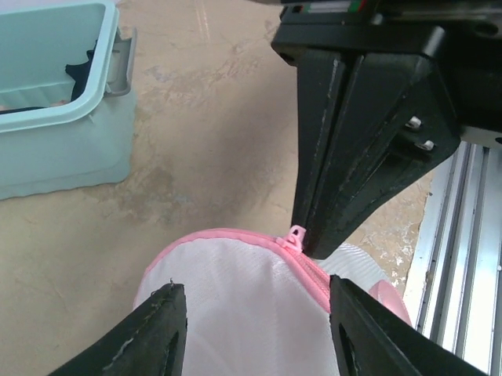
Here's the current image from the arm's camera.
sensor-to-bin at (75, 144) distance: 31.3 cm
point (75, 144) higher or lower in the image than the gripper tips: Higher
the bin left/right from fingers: Left by 18.5 cm
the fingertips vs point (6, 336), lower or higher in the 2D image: Higher
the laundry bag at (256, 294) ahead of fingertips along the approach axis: 2.7 cm
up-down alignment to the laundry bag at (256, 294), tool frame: Down by 2.5 cm
